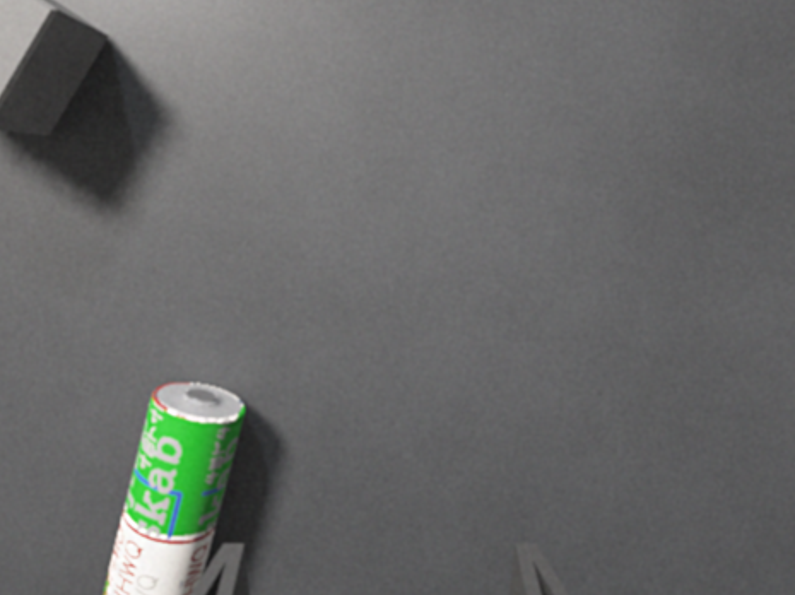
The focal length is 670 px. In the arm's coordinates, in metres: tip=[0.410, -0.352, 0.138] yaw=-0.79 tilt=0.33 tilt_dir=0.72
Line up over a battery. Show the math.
Battery: pixel (168, 515)
Going straight down, the gripper lands at: (376, 454)
Offset right in the picture ≈ -0.046 m
Offset up in the picture ≈ -0.004 m
Picture right, in the arm's axes = (cos(yaw), sin(yaw)) = (cos(-0.79), sin(-0.79)) = (0.704, -0.710)
Picture up, in the arm's axes = (-sin(yaw), cos(yaw)) = (0.710, 0.704)
Move = offset right * picture right + offset up * picture up = -0.046 * (0.704, -0.710) + (-0.004) * (0.710, 0.704) = (-0.035, 0.030) m
Target = tip + move = (0.410, -0.352) + (-0.035, 0.030) = (0.375, -0.322) m
Length of the move = sqrt((-0.035)^2 + 0.030^2) = 0.046 m
Lined up to begin with (within 0.02 m)? 0.046 >= 0.02, so no
